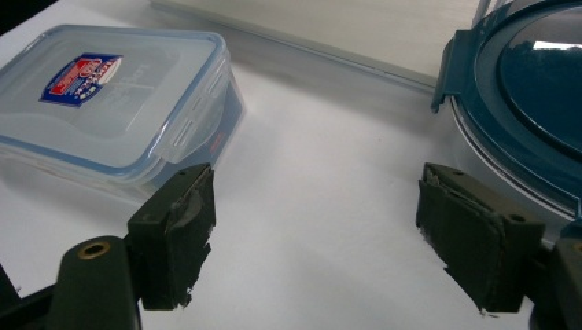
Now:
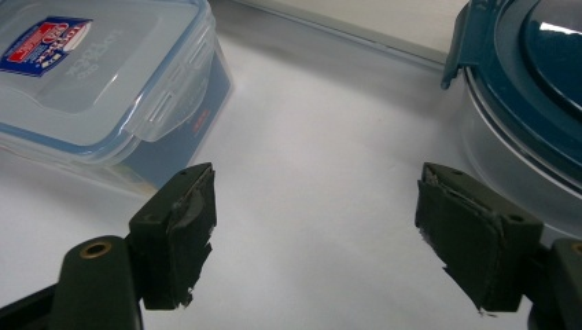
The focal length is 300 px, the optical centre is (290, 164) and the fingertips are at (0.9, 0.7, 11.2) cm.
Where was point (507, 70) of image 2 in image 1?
[484, 99]
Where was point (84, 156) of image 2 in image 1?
[117, 177]
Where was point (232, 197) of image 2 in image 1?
[245, 213]
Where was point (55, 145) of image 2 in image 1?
[92, 166]
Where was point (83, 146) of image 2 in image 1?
[117, 168]
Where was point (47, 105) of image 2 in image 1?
[85, 132]
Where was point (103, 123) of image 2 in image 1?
[134, 147]
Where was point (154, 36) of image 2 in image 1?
[177, 70]
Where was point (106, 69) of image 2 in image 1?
[135, 100]
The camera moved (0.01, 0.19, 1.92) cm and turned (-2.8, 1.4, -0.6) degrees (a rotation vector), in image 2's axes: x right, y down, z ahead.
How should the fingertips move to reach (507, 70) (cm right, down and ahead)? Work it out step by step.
Same point in image 1: (484, 99)
Lens distortion: small
With the camera's turn undone = (484, 99) rotated by (2.8, -1.4, 0.6) degrees = (477, 87)
Shift in x = 477 - 507 = -30 px
Pixels from centre = 477 - 290 = 187 px
Depth = (focal length × move right - pixels from centre × move ahead) / shift = (300 × 0.01 - 187 × 1.92) / (-30) = (3 - 359.04) / (-30) = -356.04 / (-30) = 11.9 cm
Right of the camera = (x - centre x) × depth / focal length = (507 - 290) × 11.9 / 300 = 8.6 cm
Down from the camera = (y - centre y) × depth / focal length = (70 - 164) × 11.9 / 300 = -3.7 cm
Offset = (right, down, depth) - fingertips = (8.6, -3.7, 11.9) - (0.9, 0.7, 11.2) = (7.7, -4.4, 0.7) cm
Is that point where the fingertips would close? no
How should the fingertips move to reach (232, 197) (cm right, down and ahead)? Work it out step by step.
Same point in image 1: (245, 213)
Lens distortion: small
With the camera's turn undone = (245, 213) rotated by (2.8, -1.4, 0.6) degrees = (237, 198)
Shift in x = 237 - 232 = 5 px, too small to triangulate
Depth ≈ 19.3 cm
Right of the camera = (x - centre x) × depth / focal length = (232 - 290) × 19.3 / 300 = -3.7 cm
Down from the camera = (y - centre y) × depth / focal length = (197 - 164) × 19.3 / 300 = 2.1 cm
Offset = (right, down, depth) - fingertips = (-3.7, 2.1, 19.3) - (0.9, 0.7, 11.2) = (-4.6, 1.4, 8.1) cm
Is that point where the fingertips would close? no
